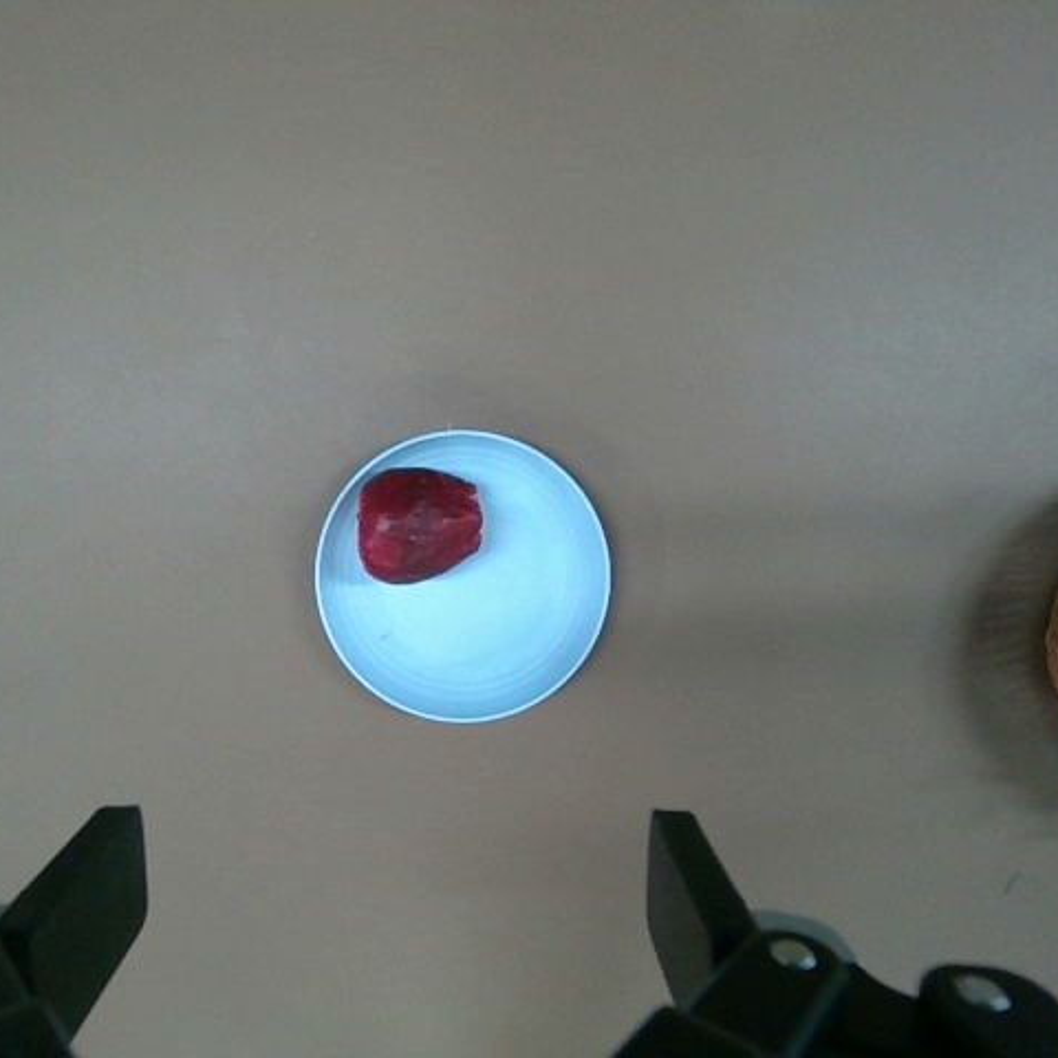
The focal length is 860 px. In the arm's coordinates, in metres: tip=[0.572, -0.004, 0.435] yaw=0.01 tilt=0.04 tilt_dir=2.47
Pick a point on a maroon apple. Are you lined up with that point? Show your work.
Maroon apple: pixel (422, 516)
Where the gripper would land: (455, 588)
Offset right in the image ~ -0.015 m
Offset up in the image ~ 0.053 m
Image right, in the arm's axes = (cos(yaw), sin(yaw)) = (cos(0.01), sin(0.01)) = (1.000, 0.010)
Image up, in the arm's axes = (-sin(yaw), cos(yaw)) = (-0.010, 1.000)
Move = offset right * image right + offset up * image up = -0.015 * (1.000, 0.010) + 0.053 * (-0.010, 1.000) = (-0.016, 0.053) m
Target = tip + move = (0.572, -0.004) + (-0.016, 0.053) = (0.556, 0.049) m
Length of the move = sqrt((-0.016)**2 + 0.053**2) = 0.055 m
Lined up (within 0.02 m)? 0.055 >= 0.02, so no
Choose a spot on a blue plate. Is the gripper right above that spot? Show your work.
Blue plate: pixel (470, 644)
Where the gripper would land: (455, 588)
Offset right in the image ~ 0.010 m
Offset up in the image ~ -0.039 m
Image right, in the arm's axes = (cos(yaw), sin(yaw)) = (cos(0.01), sin(0.01)) = (1.000, 0.010)
Image up, in the arm's axes = (-sin(yaw), cos(yaw)) = (-0.010, 1.000)
Move = offset right * image right + offset up * image up = 0.010 * (1.000, 0.010) + (-0.039) * (-0.010, 1.000) = (0.010, -0.039) m
Target = tip + move = (0.572, -0.004) + (0.010, -0.039) = (0.582, -0.043) m
Length of the move = sqrt(0.010**2 + (-0.039)**2) = 0.040 m
Lined up (within 0.02 m)? 0.040 >= 0.02, so no
